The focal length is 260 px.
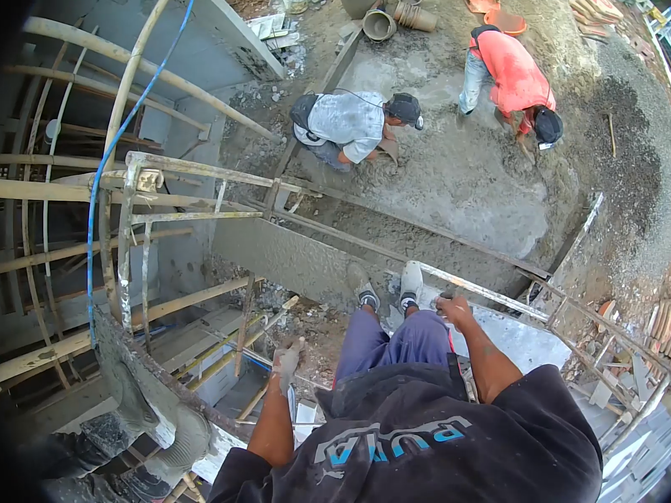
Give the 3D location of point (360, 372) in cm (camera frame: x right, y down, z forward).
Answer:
(5.8, 29.7, 58.3)

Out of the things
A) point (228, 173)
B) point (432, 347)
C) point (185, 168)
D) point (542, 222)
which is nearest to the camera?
point (432, 347)

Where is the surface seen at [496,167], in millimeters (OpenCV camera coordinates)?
(1347, -709, 1784)

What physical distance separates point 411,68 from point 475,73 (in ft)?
2.633

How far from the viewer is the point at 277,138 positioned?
2.320 meters

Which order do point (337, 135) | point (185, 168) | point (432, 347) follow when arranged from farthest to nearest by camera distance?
point (337, 135) → point (185, 168) → point (432, 347)

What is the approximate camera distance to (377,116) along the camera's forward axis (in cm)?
125.2

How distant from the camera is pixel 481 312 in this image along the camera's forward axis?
3.829 ft

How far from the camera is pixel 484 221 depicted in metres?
1.835

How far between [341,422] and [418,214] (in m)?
1.828

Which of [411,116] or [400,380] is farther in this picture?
[411,116]

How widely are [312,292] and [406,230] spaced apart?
109.4 centimetres

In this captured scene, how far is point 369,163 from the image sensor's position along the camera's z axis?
1.884 m

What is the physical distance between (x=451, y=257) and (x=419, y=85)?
1.528m

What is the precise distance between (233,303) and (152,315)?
168.2 cm

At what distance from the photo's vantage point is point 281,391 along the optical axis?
19.36 inches

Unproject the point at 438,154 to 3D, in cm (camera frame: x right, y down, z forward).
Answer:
(82.6, -78.7, 186.0)

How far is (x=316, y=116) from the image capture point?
1347 mm

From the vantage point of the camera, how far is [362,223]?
7.252 feet

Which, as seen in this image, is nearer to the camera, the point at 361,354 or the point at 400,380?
the point at 400,380

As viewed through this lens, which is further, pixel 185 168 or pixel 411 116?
pixel 411 116

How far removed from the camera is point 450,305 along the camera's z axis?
0.577 m

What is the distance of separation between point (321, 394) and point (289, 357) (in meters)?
0.123
